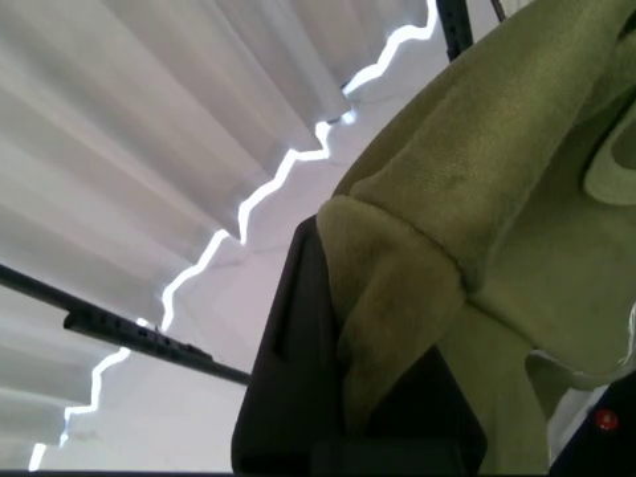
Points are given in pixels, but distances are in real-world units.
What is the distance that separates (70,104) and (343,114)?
0.878 metres

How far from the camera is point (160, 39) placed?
1.069 meters

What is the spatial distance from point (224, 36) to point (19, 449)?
1.478 m

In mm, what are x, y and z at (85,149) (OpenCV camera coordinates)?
(-611, -235, 1093)

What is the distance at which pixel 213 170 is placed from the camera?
1.413 metres

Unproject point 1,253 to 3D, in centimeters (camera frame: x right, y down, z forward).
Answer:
(-81.0, 3.9, 104.9)

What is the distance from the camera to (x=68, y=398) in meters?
1.395

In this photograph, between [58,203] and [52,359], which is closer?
[58,203]

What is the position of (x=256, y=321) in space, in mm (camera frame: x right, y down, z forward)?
(-191, 256, 1319)

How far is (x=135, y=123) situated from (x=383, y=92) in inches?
33.42

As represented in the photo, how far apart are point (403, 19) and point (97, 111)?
1109 millimetres

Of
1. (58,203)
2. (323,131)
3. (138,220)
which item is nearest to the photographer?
(58,203)

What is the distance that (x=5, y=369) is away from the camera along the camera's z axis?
1228 mm

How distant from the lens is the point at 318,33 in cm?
137.5

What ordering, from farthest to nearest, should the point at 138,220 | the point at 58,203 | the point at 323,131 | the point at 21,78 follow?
the point at 323,131 → the point at 138,220 → the point at 58,203 → the point at 21,78

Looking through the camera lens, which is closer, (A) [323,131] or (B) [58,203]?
(B) [58,203]

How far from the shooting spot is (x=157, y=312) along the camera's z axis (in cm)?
146.4

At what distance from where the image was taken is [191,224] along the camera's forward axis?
1449 mm

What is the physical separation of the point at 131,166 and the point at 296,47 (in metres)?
0.607

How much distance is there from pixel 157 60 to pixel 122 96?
0.423 ft

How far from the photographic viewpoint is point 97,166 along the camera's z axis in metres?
1.136

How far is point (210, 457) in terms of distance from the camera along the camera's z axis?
1.178 metres

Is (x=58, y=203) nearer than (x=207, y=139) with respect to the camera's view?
Yes
